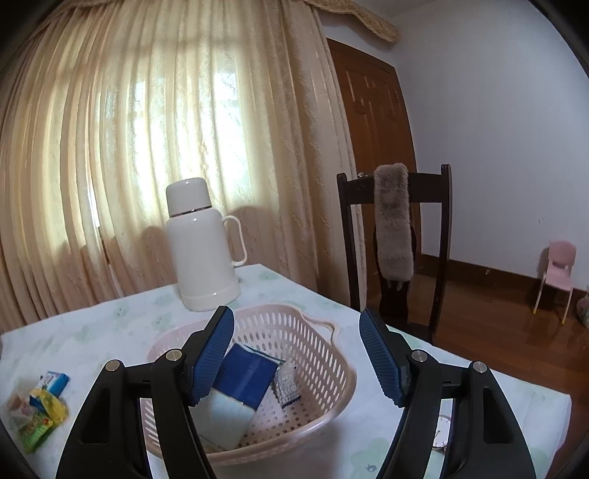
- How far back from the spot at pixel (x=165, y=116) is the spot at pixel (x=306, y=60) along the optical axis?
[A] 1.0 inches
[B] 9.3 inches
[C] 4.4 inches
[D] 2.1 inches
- B
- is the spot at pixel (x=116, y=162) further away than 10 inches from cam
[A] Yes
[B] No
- A
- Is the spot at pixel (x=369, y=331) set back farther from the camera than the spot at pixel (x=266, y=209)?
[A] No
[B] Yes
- A
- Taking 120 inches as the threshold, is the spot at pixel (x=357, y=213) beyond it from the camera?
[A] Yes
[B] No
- B
